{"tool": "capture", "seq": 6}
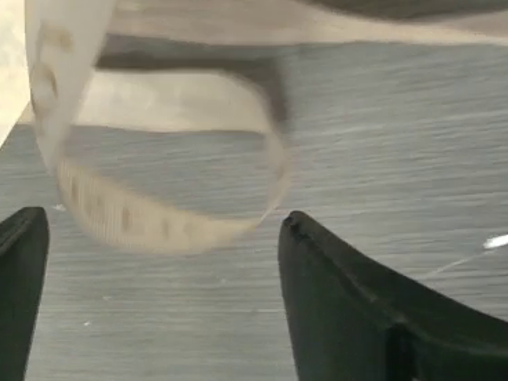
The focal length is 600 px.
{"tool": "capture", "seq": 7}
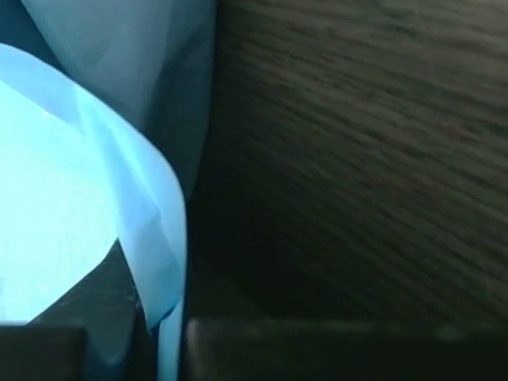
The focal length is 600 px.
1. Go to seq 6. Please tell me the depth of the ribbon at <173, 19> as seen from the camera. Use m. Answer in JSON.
{"result_m": 0.177}
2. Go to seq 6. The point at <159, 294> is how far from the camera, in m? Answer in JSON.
{"result_m": 0.259}
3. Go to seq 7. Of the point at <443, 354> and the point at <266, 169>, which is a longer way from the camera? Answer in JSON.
{"result": "point at <266, 169>"}
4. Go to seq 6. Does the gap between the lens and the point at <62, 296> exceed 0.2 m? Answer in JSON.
{"result": true}
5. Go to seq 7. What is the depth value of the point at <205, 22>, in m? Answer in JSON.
{"result_m": 0.107}
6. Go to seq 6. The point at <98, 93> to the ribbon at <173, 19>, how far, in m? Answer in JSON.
{"result_m": 0.038}
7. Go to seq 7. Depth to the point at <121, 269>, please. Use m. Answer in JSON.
{"result_m": 0.100}
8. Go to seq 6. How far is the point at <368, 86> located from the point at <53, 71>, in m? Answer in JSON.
{"result_m": 0.100}
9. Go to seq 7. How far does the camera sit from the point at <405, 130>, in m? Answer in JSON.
{"result_m": 0.078}
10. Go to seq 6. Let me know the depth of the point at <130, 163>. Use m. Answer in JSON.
{"result_m": 0.214}
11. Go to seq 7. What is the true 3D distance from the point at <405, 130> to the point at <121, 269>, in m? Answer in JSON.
{"result_m": 0.052}
